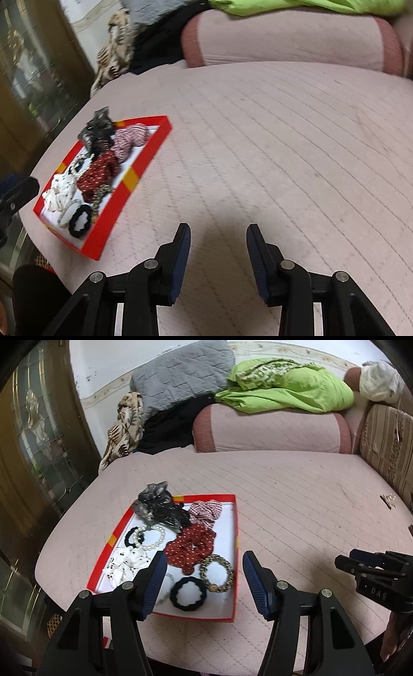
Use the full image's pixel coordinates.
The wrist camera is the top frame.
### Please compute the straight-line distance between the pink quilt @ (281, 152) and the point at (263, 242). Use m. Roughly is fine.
0.17 m.

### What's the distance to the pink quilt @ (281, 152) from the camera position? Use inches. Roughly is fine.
9 in.

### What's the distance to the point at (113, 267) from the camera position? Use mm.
181 mm.

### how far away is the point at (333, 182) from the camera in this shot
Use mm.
178 mm.

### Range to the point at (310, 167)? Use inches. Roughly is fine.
8 in.

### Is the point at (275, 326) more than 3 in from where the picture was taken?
Yes.

